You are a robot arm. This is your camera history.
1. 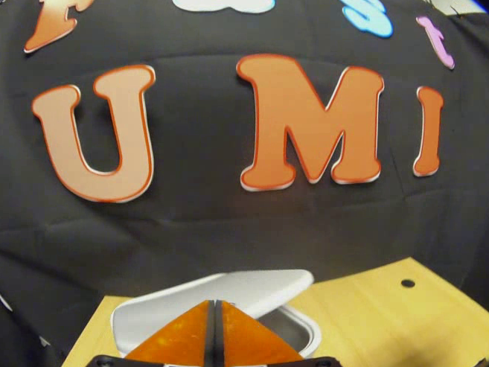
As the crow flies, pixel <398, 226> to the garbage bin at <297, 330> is 63.4 cm.
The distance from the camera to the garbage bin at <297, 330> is 25.9 cm.
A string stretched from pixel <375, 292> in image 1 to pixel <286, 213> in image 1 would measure 47.7 cm.
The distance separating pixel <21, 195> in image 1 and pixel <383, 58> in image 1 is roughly 104.9 cm.
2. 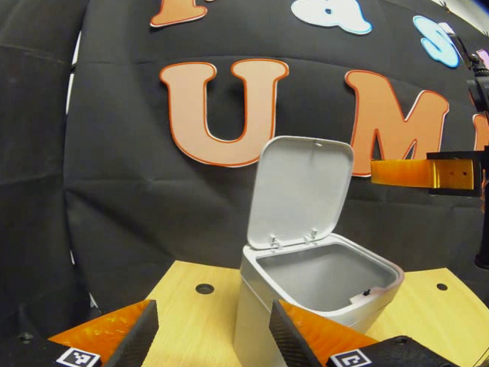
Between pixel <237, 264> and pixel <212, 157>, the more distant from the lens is pixel <237, 264>.
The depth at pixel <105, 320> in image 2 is 9.2 cm.
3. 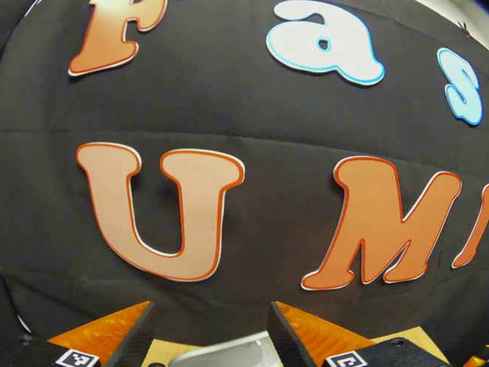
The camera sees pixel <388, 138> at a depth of 41.4 cm.
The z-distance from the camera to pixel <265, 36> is 38.5 cm.
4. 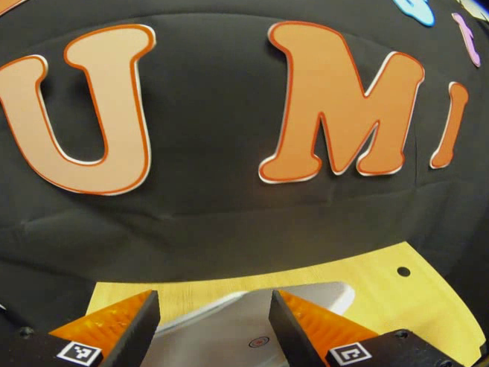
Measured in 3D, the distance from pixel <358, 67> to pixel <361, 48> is 5.0 cm.
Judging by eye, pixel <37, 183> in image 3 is 39.0 cm from the camera.
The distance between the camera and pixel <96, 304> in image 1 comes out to 62.9 cm.
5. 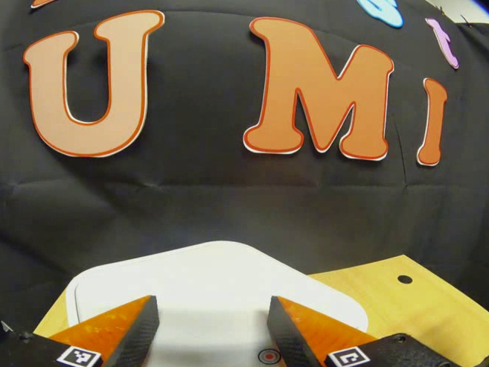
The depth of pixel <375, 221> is 64.5 cm.
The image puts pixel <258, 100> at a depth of 43.5 cm.
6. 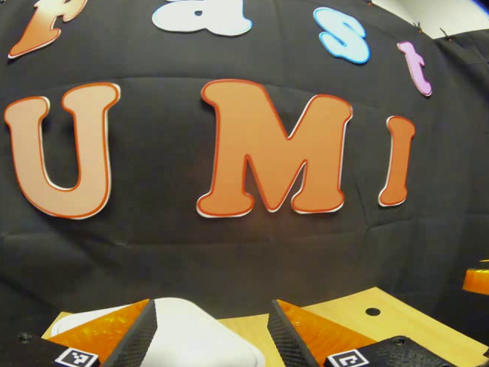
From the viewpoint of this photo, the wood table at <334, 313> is 66.3 cm away.
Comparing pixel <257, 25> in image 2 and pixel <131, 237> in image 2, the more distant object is pixel <131, 237> in image 2.
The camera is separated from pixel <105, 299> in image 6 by 51.2 cm.
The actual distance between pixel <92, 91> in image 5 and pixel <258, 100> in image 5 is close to 32.4 cm.
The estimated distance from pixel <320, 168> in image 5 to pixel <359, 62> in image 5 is 30.7 cm.
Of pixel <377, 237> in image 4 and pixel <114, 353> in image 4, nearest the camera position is pixel <114, 353> in image 4.
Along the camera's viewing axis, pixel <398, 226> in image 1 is 69.3 cm out.
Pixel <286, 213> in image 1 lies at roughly 57.6 cm from the camera.
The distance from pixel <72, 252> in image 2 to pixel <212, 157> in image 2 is 64.7 cm.
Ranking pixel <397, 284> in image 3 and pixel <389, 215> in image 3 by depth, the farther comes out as pixel <397, 284> in image 3.
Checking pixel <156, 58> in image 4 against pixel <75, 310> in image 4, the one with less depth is pixel <156, 58> in image 4.
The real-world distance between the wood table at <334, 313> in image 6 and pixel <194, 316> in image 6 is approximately 59.8 cm.
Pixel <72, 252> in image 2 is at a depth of 67.5 cm.
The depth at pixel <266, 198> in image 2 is 39.2 cm.
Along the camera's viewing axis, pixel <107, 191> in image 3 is 42.1 cm out.
